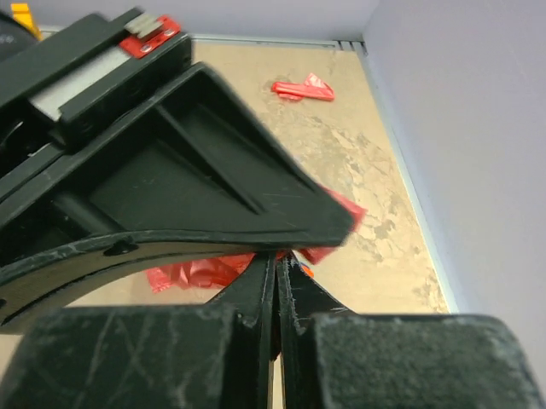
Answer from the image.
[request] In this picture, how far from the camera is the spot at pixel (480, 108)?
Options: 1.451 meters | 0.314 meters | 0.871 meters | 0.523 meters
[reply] 0.523 meters
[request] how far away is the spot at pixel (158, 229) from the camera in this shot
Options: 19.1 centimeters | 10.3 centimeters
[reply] 10.3 centimeters
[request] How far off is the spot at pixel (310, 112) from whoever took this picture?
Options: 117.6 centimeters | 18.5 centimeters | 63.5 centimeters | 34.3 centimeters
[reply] 63.5 centimeters
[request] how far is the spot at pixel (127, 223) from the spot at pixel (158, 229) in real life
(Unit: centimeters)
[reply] 0.9 centimeters
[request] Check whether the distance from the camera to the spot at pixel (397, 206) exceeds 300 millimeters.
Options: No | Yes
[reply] Yes
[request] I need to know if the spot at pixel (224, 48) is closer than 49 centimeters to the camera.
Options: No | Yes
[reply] No
